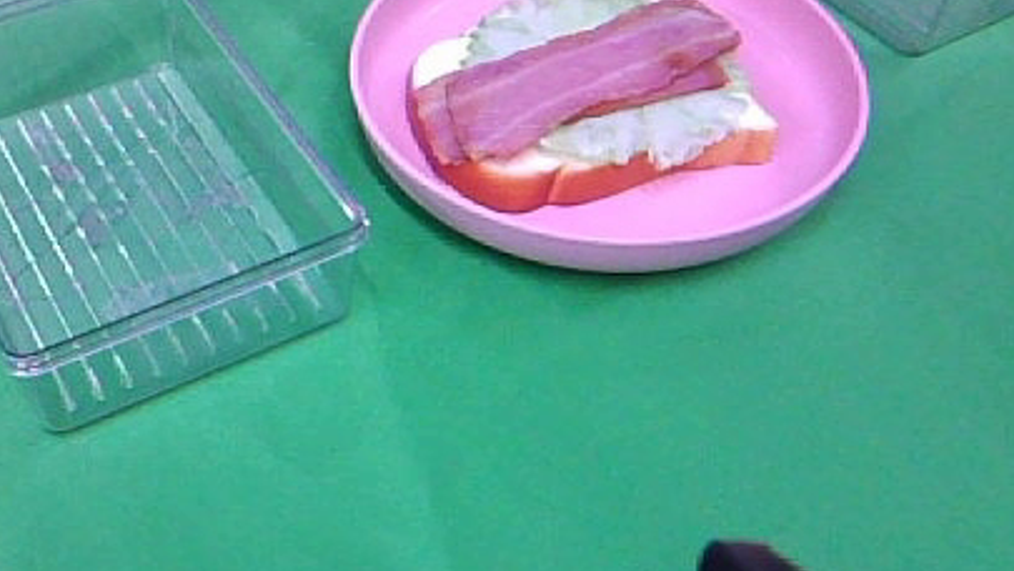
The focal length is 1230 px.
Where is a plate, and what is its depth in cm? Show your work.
Position in the image: (692, 216)
Edge pixels: (354, 95), (867, 95)
Apparent size = 867 − 354 = 513 px
Real size ≈ 20.7 cm
Distance from the camera = focal length × real size / apparent size = 1230 × 20.7 / 513 = 49.6 cm
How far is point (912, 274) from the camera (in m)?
0.477
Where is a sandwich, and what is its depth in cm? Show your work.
Position in the image: (584, 91)
Edge pixels: (415, 128), (737, 54)
Apparent size = √((737 − 415)² + (128 − 54)²) = 330 px
Real size ≈ 14.2 cm
Distance from the camera = focal length × real size / apparent size = 1230 × 14.2 / 330 = 52.9 cm
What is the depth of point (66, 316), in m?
0.467
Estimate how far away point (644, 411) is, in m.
0.437
